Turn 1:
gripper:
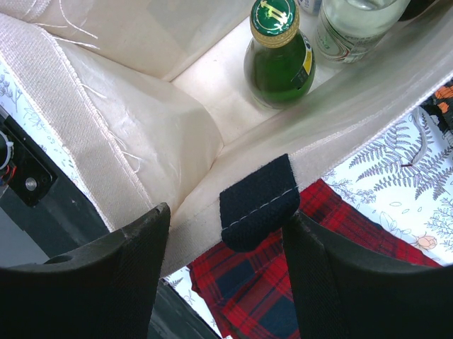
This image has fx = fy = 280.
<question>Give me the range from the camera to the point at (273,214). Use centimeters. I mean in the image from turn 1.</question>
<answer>10.8 cm</answer>
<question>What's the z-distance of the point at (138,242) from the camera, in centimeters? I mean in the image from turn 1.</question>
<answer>9.7 cm</answer>
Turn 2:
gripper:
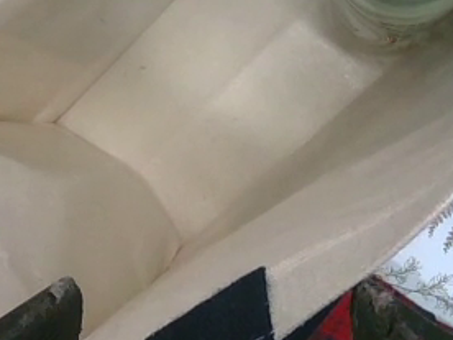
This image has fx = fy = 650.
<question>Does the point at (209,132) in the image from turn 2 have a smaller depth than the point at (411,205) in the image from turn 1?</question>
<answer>no</answer>
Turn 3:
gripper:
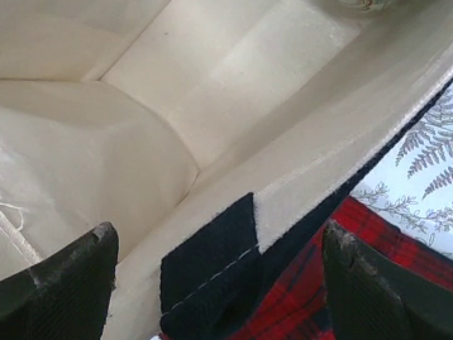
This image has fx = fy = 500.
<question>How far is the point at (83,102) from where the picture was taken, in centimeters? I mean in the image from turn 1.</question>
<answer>12.6 cm</answer>
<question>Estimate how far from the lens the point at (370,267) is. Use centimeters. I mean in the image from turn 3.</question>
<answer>10.4 cm</answer>
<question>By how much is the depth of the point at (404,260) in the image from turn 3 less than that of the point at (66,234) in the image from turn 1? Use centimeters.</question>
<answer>9.5 cm</answer>
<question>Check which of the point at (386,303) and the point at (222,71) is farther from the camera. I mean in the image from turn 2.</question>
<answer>the point at (222,71)</answer>
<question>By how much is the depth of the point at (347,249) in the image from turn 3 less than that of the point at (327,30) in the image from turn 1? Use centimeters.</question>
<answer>12.4 cm</answer>
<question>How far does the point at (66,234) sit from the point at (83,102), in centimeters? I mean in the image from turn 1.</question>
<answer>37.1 cm</answer>
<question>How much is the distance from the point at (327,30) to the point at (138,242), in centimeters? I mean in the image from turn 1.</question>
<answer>24.2 cm</answer>
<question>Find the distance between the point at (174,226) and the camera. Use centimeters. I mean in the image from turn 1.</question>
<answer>14.0 cm</answer>
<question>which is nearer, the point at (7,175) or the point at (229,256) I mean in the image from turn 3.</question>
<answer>the point at (229,256)</answer>
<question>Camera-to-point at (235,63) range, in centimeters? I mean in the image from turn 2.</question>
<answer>39.2 cm</answer>
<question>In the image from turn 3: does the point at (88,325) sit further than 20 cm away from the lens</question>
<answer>no</answer>
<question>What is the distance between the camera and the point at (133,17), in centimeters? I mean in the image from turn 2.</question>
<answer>37.0 cm</answer>
